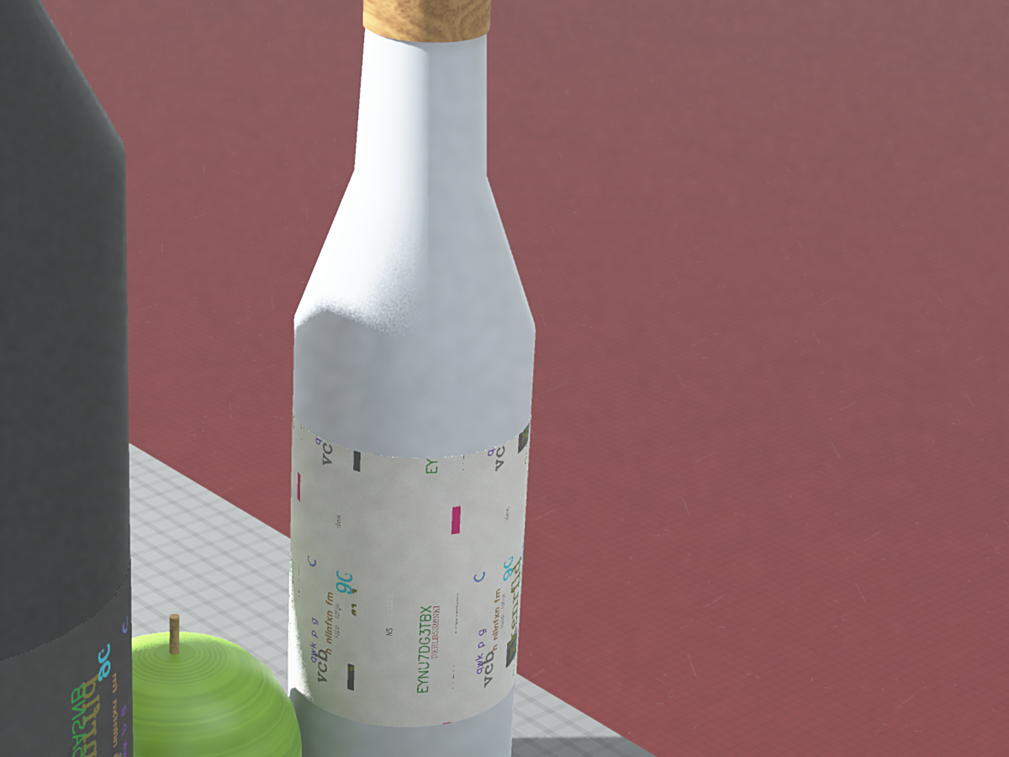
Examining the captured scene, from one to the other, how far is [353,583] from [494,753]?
6.7 centimetres

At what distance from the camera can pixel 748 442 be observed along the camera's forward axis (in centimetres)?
305.9

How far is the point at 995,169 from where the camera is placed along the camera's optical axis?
4.144 metres

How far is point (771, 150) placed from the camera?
4178mm

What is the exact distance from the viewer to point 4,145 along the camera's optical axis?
0.391m

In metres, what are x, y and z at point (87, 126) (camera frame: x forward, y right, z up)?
(0.410, -0.069, 0.042)

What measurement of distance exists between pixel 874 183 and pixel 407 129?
3.528 metres

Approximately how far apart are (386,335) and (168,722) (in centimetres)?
10.8

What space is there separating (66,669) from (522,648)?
2.137 metres

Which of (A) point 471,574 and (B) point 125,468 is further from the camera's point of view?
(A) point 471,574

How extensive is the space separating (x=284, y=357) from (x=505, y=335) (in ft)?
8.717

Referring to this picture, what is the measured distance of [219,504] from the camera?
827mm

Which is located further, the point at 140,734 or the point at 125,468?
the point at 140,734

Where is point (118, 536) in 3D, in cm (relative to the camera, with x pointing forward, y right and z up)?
(43.9, -6.9, -2.8)

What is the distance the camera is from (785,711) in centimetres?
246.0

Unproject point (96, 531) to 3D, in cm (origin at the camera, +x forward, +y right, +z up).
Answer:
(42.8, -7.1, -2.6)

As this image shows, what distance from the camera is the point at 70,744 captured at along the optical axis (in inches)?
17.14

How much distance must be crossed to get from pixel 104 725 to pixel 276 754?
168 millimetres

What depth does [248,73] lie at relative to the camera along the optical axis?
14.616ft

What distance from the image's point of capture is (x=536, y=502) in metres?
2.873
